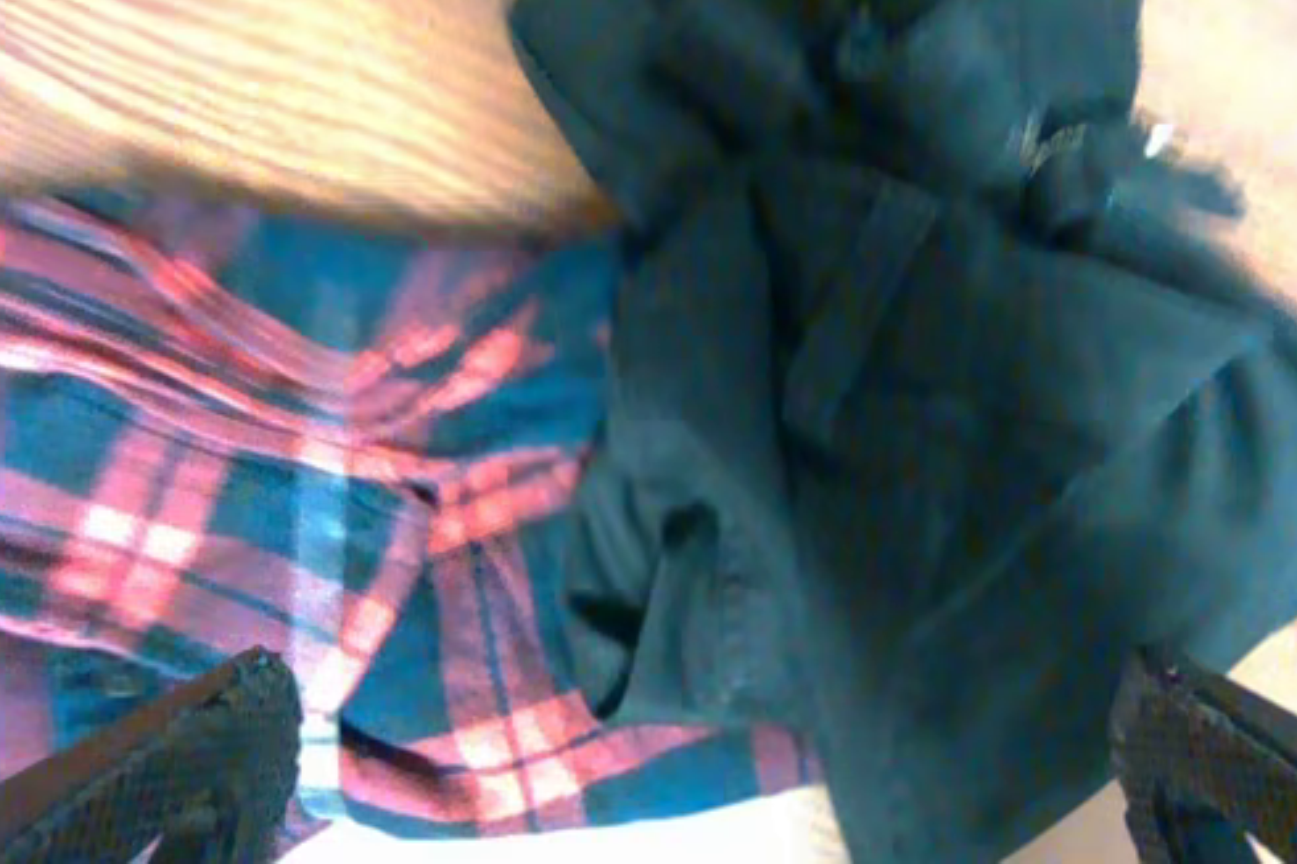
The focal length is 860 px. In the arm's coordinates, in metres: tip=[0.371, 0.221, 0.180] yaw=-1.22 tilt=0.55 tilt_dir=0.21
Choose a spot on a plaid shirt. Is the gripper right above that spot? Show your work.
Plaid shirt: pixel (220, 418)
Where the gripper would land: (639, 562)
Gap right in the image ≈ -0.108 m
Gap up in the image ≈ 0.036 m
Image right, in the arm's axes = (cos(yaw), sin(yaw)) = (cos(-1.22), sin(-1.22)) = (0.344, -0.939)
Image up, in the arm's axes = (-sin(yaw), cos(yaw)) = (0.939, 0.344)
Move = gap right × image right + gap up × image up = -0.108 × (0.344, -0.939) + 0.036 × (0.939, 0.344) = (-0.003, 0.114) m
Target = tip + move = (0.371, 0.221) + (-0.003, 0.114) = (0.368, 0.335) m
Length of the move = √((-0.003)² + 0.114²) = 0.114 m
Lined up (within 0.02 m)? 0.114 ≥ 0.02, so no
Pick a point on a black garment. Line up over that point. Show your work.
Black garment: pixel (994, 453)
Where the gripper would land: (639, 562)
Gap right in the image ≈ 0.080 m
Gap up in the image ≈ 0.029 m
Image right, in the arm's axes = (cos(yaw), sin(yaw)) = (cos(-1.22), sin(-1.22)) = (0.344, -0.939)
Image up, in the arm's axes = (-sin(yaw), cos(yaw)) = (0.939, 0.344)
Move = gap right × image right + gap up × image up = 0.080 × (0.344, -0.939) + 0.029 × (0.939, 0.344) = (0.055, -0.065) m
Target = tip + move = (0.371, 0.221) + (0.055, -0.065) = (0.426, 0.156) m
Length of the move = √(0.055² + (-0.065)²) = 0.085 m
Lined up to begin with (within 0.02 m)? 0.085 ≥ 0.02, so no
